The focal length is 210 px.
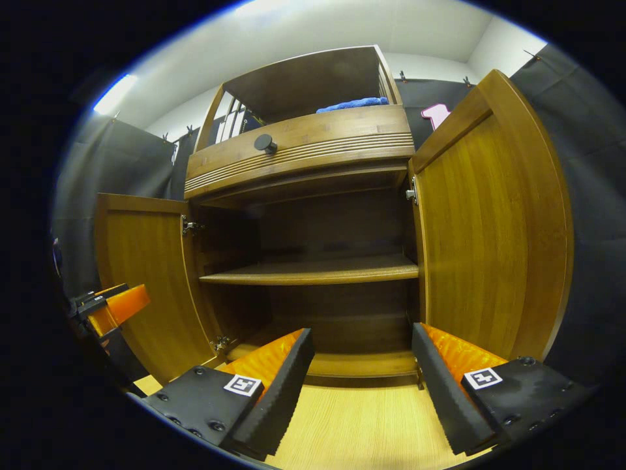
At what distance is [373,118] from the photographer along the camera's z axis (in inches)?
14.66

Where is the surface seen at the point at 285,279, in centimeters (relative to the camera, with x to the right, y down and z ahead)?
(-6.2, 11.0, 44.8)

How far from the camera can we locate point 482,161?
0.13 meters

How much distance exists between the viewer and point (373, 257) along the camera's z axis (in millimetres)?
616

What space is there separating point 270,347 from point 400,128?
0.46 m

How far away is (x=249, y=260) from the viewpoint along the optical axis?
78.4 cm

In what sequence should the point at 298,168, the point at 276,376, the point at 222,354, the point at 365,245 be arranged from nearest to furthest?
the point at 276,376 → the point at 298,168 → the point at 222,354 → the point at 365,245

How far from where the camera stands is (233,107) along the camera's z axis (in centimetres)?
74.3

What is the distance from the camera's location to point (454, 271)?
0.22 metres

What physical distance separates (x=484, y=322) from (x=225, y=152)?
0.64 m

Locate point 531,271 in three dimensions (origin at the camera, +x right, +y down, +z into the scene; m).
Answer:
(0.146, 0.029, 0.082)

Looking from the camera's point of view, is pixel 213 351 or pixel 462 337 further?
pixel 213 351

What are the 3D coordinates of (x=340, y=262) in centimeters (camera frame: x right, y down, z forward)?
(7.7, 9.1, 59.9)

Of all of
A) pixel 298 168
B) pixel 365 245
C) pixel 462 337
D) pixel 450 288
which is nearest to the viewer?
pixel 462 337

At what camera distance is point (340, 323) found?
2.530ft

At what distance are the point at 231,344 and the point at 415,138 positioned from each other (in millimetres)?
1174

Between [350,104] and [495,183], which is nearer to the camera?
[495,183]

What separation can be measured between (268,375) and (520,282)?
0.600 ft

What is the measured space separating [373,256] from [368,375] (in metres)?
0.41

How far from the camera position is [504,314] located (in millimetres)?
109

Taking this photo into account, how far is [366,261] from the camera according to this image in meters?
0.56

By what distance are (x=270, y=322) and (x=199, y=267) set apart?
453mm

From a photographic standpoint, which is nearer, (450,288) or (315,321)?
(450,288)
